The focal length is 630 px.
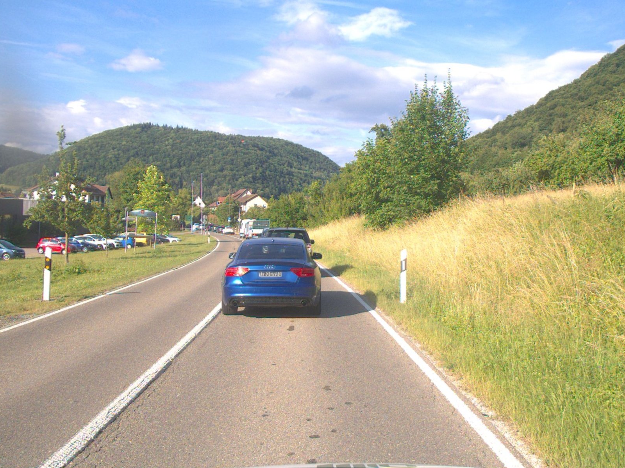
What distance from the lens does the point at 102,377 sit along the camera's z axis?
667 cm

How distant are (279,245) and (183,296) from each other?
4520mm

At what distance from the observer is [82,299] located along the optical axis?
14.1m

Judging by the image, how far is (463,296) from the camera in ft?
35.9

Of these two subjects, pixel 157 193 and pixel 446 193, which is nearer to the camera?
pixel 446 193

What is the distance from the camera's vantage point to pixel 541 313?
935 centimetres

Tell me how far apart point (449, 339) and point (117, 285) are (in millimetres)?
11379

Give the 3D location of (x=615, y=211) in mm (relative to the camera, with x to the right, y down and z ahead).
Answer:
(6687, -461, 13734)

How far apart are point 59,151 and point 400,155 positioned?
60.7 ft

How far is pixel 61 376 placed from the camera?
21.8 ft

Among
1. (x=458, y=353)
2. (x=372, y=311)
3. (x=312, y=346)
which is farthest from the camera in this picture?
(x=372, y=311)

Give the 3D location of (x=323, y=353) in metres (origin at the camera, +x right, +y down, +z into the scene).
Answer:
(0.14, 1.44, 7.99)

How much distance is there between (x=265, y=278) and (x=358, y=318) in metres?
1.86

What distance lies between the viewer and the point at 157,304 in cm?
1317

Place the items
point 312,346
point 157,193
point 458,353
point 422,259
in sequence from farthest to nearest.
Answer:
point 157,193 → point 422,259 → point 312,346 → point 458,353

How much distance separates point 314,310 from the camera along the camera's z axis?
11271 mm

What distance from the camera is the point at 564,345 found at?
6.91 metres

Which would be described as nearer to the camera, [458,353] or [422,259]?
[458,353]

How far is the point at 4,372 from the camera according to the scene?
6843mm

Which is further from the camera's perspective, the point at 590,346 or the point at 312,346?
the point at 312,346

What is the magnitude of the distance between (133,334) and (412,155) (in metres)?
25.4

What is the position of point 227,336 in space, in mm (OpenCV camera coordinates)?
(-1229, 1418, 9180)

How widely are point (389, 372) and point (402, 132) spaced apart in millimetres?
28542
